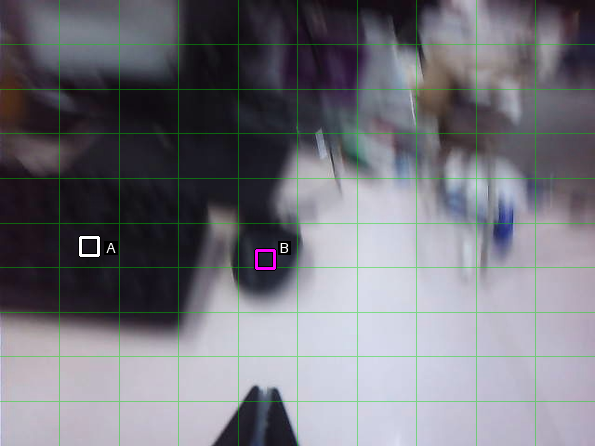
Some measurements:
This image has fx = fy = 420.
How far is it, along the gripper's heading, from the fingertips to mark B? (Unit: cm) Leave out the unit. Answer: 23.2
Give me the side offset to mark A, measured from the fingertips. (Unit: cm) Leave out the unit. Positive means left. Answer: +15.3
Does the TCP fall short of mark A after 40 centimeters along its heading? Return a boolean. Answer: false
